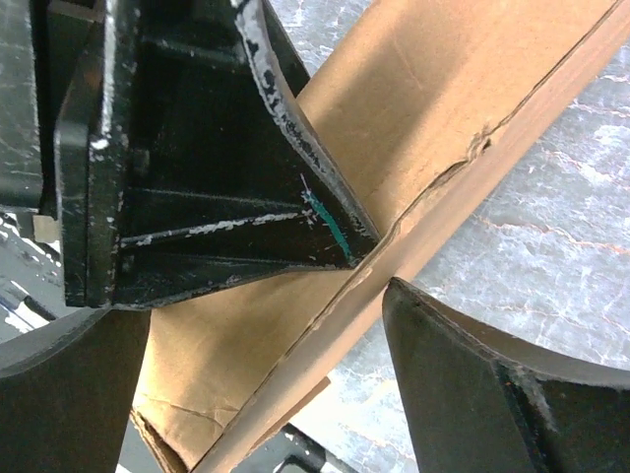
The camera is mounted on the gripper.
How close are the fingertips to the cardboard at <451, 76>, distance-wise? No need to be exact. -> Distance is 9 centimetres.
